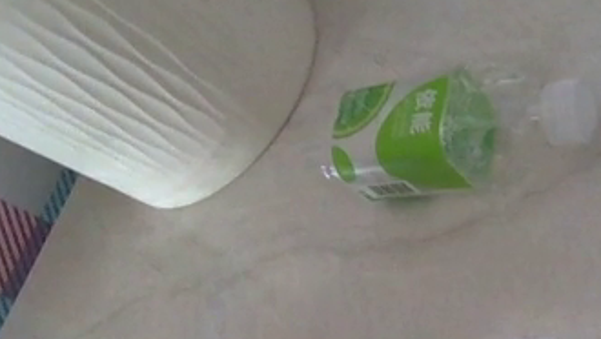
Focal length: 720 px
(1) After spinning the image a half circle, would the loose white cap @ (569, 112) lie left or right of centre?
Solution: left
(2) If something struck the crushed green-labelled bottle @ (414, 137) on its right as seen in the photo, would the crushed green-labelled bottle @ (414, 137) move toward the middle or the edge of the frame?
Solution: the middle
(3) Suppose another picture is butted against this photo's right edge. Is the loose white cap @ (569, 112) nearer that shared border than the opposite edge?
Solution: yes
